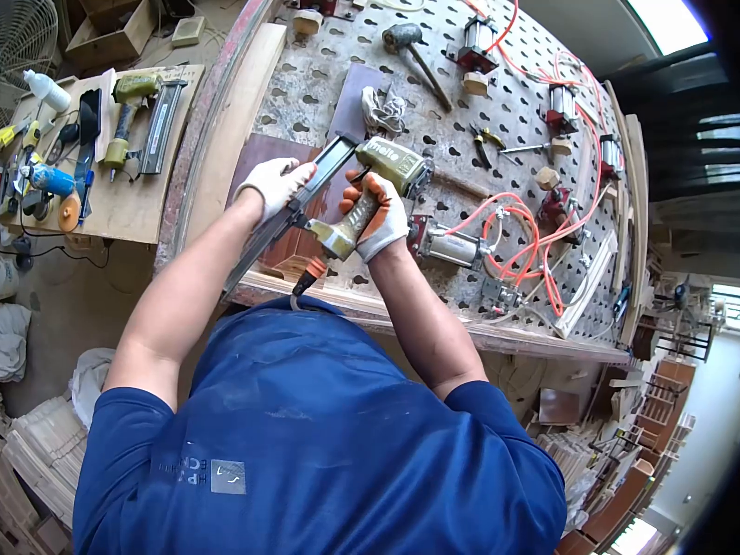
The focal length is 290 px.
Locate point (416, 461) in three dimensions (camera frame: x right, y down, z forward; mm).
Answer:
(38, 133, 174)

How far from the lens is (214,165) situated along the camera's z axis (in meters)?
0.56

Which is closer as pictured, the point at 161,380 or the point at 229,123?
the point at 161,380

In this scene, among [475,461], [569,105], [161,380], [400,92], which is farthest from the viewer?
[569,105]

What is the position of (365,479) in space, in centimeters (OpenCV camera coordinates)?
(0.1, 13.9, 16.2)

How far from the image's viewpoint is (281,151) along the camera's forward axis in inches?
24.32

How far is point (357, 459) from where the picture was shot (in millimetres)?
181

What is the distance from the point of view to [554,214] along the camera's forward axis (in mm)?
852

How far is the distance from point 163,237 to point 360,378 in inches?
21.81

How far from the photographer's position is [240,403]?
0.20 m

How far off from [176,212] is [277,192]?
34.4 centimetres

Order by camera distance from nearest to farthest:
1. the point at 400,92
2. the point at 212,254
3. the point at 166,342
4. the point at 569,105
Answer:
1. the point at 166,342
2. the point at 212,254
3. the point at 400,92
4. the point at 569,105

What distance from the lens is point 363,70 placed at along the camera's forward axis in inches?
24.46

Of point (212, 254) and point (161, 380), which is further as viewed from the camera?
point (212, 254)

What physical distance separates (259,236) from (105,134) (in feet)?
1.82

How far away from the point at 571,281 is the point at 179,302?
4.360 ft

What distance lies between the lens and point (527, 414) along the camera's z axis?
6.116 feet

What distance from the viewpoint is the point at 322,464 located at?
0.17 m

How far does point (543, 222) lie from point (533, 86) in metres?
0.55

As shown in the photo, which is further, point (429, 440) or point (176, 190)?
point (176, 190)

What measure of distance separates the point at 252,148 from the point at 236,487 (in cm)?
68.1

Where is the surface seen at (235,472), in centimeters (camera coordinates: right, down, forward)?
(-8.1, 12.7, 13.7)

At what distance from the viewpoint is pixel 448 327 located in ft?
1.28
